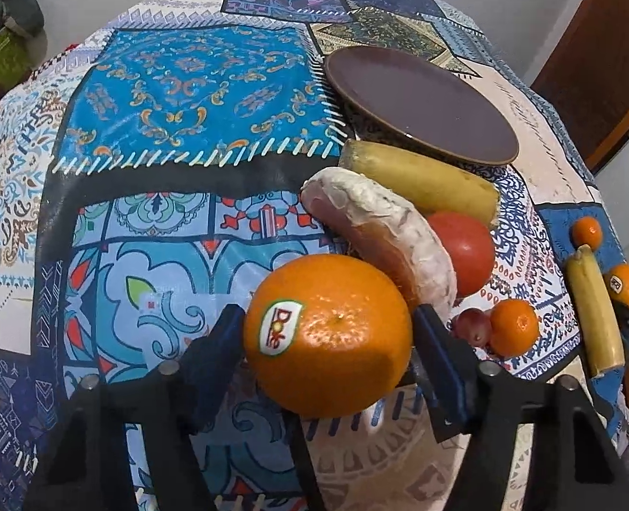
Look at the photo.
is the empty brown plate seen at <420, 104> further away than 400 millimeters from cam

No

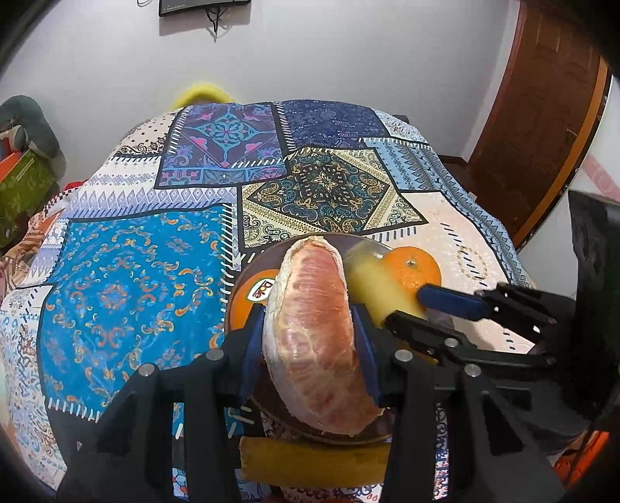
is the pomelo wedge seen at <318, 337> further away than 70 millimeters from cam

Yes

